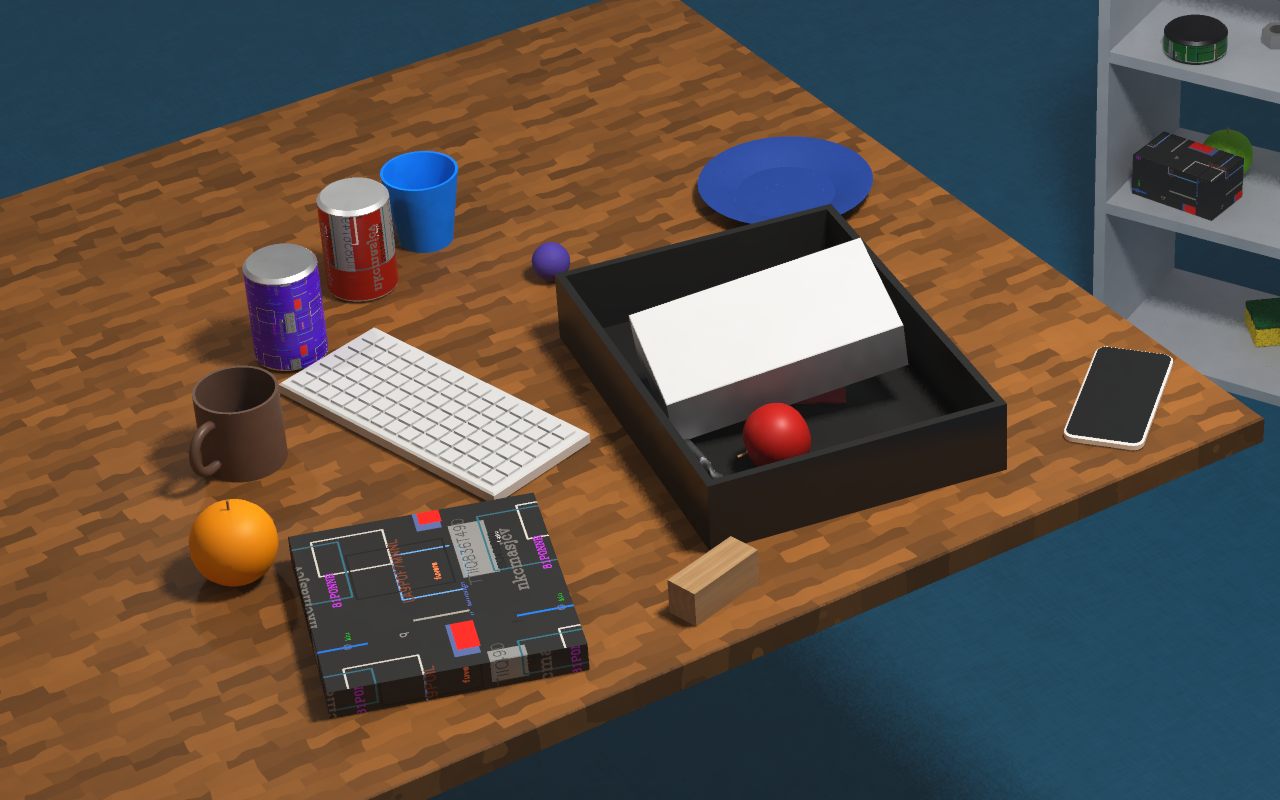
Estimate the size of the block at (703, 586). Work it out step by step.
Real span ≈ 9.7 cm
Opposite edges: (669, 611), (757, 550)
Span in pixels = sqrt((757 - 669)^2 + (611 - 550)^2) = 107 px
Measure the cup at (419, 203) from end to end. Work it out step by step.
Real span ≈ 10.9 cm
Opposite edges: (419, 151), (419, 252)
Span in pixels = 252 - 151 = 101 px
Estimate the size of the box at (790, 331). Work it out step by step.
Real span ≈ 24.2 cm
Opposite edges: (648, 380), (889, 299)
Span in pixels = sqrt((889 - 648)^2 + (380 - 299)^2) = 254 px
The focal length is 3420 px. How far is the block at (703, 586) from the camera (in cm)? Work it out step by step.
Distance from the camera = focal length * real span / span in pixels = 3420 * 9.7 / 107 = 310.0 cm
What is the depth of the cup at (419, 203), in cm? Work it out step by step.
Distance from the camera = focal length * real span / span in pixels = 3420 * 10.9 / 101 = 369.1 cm
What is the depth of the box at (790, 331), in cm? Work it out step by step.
Distance from the camera = focal length * real span / span in pixels = 3420 * 24.2 / 254 = 325.8 cm
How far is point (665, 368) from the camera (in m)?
3.240
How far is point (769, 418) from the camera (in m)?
3.184
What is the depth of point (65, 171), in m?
5.510
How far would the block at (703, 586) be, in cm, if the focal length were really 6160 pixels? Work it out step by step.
Distance from the camera = focal length * real span / span in pixels = 6160 * 9.7 / 107 = 558.4 cm
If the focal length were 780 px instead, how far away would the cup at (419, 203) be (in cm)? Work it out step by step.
Distance from the camera = focal length * real span / span in pixels = 780 * 10.9 / 101 = 84.2 cm
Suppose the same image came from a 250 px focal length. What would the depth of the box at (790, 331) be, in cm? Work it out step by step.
Distance from the camera = focal length * real span / span in pixels = 250 * 24.2 / 254 = 23.8 cm
